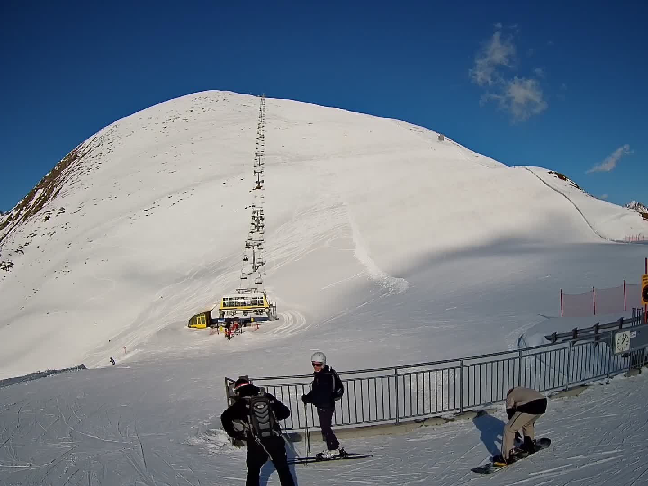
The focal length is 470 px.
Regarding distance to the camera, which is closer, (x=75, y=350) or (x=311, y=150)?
(x=75, y=350)

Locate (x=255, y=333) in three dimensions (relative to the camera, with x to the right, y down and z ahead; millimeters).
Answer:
(-3500, 4682, 24672)

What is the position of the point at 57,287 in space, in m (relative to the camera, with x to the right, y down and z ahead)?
(-20.07, 3.35, 37.48)

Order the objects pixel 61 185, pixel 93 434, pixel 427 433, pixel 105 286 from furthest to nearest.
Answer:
pixel 61 185
pixel 105 286
pixel 93 434
pixel 427 433

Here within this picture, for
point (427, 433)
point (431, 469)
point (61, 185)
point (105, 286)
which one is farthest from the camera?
point (61, 185)

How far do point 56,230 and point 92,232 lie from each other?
17.6ft

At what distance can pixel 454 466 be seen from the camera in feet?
22.3

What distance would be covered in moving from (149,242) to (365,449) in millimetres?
36420

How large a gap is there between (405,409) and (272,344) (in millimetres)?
11797

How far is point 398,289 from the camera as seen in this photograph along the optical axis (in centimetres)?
2911

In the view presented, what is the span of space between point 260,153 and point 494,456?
50397mm

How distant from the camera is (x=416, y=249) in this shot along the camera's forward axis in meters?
38.2

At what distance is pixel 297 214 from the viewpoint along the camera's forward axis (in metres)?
43.5

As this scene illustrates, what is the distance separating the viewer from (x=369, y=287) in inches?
1206

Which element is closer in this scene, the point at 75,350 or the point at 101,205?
the point at 75,350

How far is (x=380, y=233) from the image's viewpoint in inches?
1580

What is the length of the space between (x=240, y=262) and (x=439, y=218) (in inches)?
724

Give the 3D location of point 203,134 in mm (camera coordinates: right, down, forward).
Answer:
(-15008, -13697, 60595)

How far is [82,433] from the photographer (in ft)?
32.5

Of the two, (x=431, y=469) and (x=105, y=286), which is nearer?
(x=431, y=469)

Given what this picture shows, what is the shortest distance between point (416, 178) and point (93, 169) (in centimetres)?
3755

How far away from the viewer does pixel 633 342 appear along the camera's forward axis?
30.1 feet

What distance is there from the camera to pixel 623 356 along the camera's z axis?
9388mm
